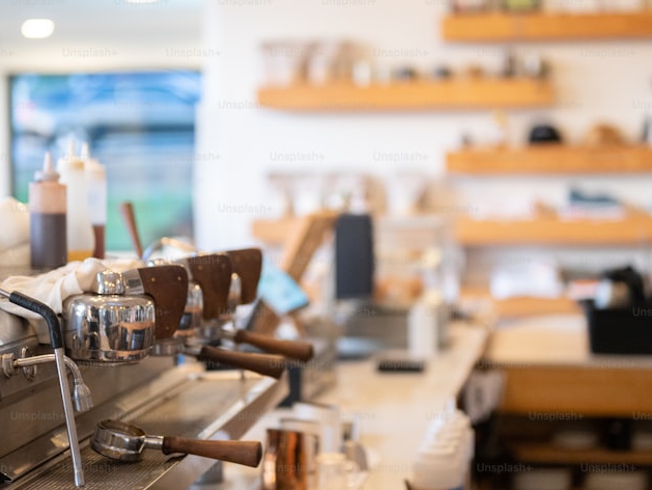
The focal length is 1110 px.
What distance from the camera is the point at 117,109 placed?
9.38 metres

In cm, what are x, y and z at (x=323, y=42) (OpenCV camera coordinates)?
(-1, -109, 594)

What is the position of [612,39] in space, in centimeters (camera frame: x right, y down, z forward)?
(149, -107, 580)

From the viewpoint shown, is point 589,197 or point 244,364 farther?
point 589,197

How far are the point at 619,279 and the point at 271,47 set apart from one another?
272 centimetres

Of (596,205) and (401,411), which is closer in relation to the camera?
(401,411)

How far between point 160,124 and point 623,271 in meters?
6.15

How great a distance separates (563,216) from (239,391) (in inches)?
152

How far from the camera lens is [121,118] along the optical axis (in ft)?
30.7

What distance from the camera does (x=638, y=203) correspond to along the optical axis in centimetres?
584

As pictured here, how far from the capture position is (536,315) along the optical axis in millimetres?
5633

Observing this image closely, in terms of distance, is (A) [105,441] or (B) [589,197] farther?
(B) [589,197]

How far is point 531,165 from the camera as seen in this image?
5.71 meters

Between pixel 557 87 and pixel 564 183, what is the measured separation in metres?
0.50

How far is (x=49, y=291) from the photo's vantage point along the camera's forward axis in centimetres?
152

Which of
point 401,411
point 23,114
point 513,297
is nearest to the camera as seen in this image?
point 401,411

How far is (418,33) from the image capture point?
5934 millimetres

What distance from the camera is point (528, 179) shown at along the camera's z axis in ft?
19.4

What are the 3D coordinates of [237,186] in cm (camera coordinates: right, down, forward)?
(-48, -32, 609)

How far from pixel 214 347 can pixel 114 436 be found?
0.35 meters

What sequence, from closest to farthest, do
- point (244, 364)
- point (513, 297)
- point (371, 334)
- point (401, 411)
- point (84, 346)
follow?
point (84, 346) < point (244, 364) < point (401, 411) < point (371, 334) < point (513, 297)

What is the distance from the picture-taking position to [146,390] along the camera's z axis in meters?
2.08

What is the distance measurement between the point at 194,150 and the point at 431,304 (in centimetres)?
585
